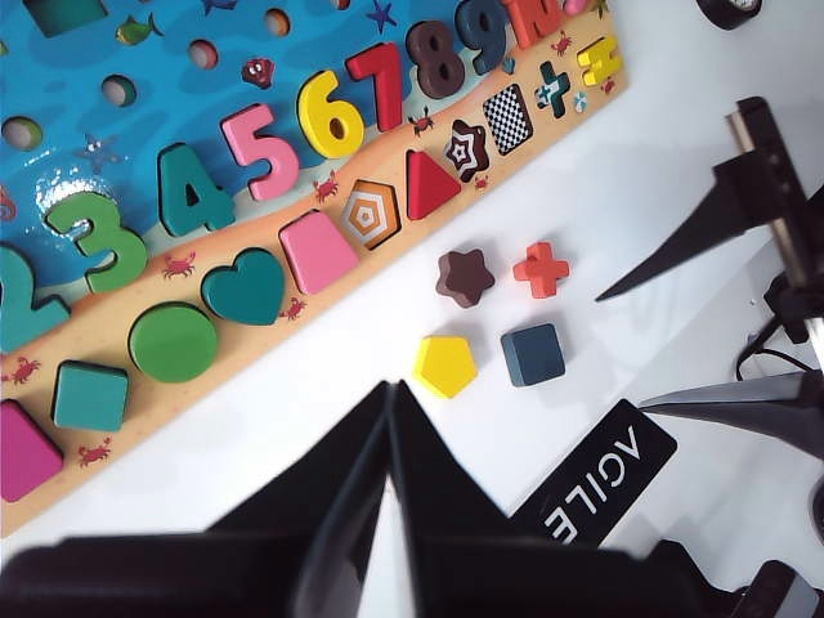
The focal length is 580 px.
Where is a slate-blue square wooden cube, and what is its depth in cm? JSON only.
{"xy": [533, 354], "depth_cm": 34.3}
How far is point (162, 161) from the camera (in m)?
0.243
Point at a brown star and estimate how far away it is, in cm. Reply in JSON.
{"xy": [465, 280], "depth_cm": 33.2}
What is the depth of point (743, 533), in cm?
48.4
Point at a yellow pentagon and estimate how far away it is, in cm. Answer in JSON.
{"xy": [444, 370], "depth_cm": 31.7}
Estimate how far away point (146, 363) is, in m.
0.249
